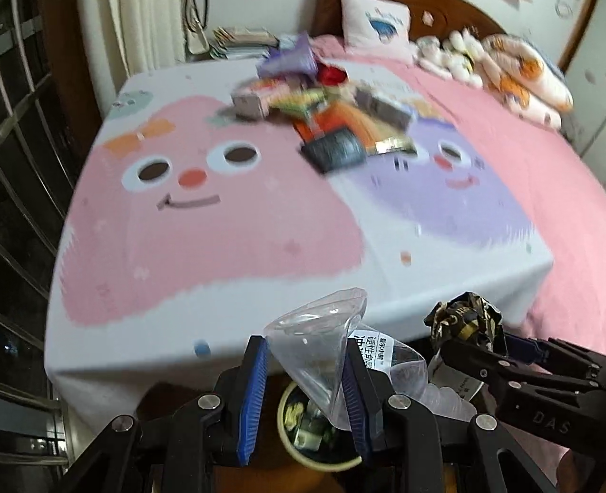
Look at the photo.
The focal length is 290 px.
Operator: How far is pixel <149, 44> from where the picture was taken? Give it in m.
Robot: The depth is 0.652 m.
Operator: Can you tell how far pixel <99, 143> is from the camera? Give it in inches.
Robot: Roughly 16.1 in from the viewpoint.
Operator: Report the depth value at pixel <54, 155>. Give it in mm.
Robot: Pixel <54, 155> sits about 627 mm away.
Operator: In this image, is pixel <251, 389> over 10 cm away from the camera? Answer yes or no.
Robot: No
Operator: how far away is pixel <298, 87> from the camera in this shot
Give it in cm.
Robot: It's roughly 48.0 cm from the lens.
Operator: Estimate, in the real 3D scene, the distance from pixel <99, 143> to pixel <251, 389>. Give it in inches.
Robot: Just about 20.9 in.
